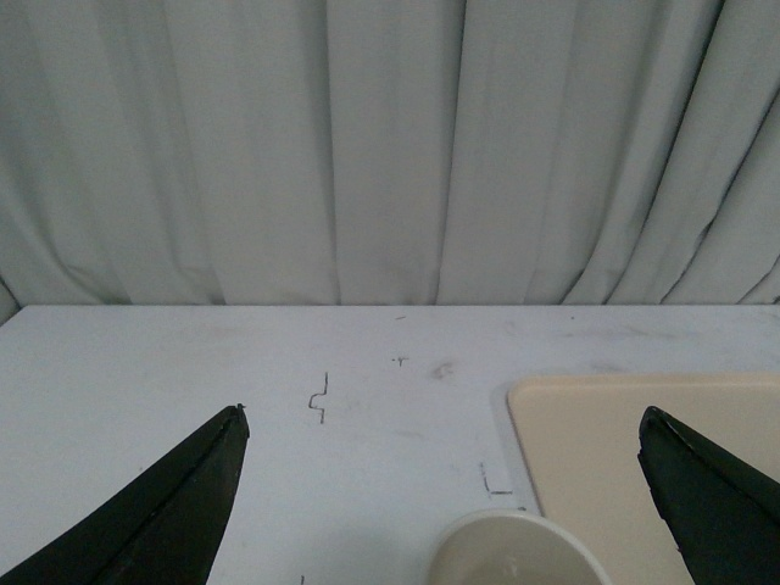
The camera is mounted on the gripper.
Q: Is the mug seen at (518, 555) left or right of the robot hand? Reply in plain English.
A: With respect to the fingers, the mug seen at (518, 555) is located on the right.
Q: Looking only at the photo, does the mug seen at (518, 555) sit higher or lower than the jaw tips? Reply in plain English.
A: In the photo, the mug seen at (518, 555) appears lower than the jaw tips.
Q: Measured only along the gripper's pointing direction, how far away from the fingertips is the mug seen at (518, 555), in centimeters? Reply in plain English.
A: The mug seen at (518, 555) lies ahead of the gripper tips, along the gripper axis, by 8.9 centimeters.
